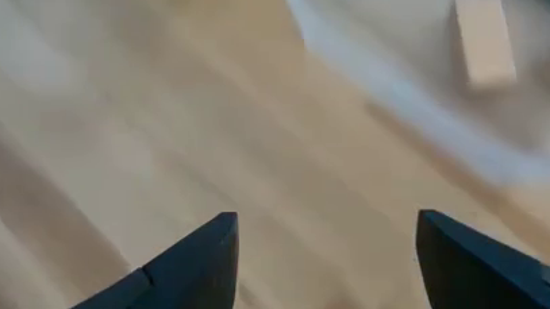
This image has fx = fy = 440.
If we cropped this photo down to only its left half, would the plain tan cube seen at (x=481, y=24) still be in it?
no

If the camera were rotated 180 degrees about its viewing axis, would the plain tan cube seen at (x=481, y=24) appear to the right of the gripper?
no

